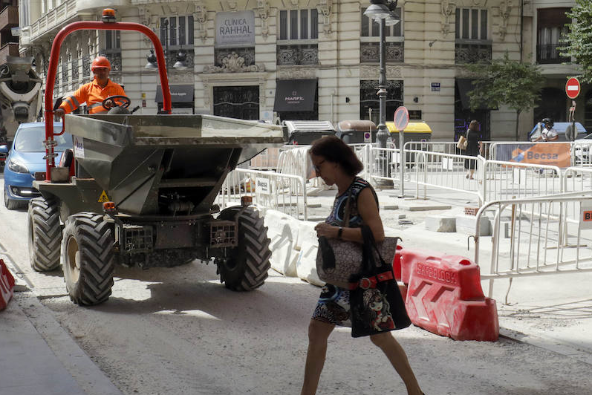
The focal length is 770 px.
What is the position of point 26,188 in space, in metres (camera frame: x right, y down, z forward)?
(-5.26, -0.16, 14.69)

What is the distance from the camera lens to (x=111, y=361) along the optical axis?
585 cm

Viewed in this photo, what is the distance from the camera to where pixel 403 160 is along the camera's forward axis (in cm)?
1771

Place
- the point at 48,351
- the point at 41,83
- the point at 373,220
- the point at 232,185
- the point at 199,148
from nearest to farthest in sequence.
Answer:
the point at 373,220, the point at 48,351, the point at 199,148, the point at 232,185, the point at 41,83

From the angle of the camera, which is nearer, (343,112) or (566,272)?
(566,272)

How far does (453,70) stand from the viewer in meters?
35.2

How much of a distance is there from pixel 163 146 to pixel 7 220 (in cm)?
820

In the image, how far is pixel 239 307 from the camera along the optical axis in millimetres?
7552

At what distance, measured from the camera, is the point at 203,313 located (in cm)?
735

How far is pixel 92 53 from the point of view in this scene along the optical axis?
37.3 metres

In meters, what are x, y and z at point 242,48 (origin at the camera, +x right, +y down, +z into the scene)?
(-2.44, -6.82, 35.12)

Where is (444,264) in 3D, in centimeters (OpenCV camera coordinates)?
(125, 56, 678)

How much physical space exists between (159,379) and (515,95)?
30667 millimetres

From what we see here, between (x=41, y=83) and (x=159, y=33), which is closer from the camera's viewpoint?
(x=41, y=83)

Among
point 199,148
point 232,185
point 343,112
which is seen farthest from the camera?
point 343,112

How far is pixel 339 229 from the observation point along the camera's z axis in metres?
4.43

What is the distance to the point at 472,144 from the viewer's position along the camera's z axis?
22.8 meters

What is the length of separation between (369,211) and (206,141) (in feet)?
8.70

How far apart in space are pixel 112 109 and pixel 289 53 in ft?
89.1

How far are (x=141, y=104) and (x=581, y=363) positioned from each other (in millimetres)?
30855

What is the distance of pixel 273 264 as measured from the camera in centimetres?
968

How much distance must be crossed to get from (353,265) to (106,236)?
3.32 metres
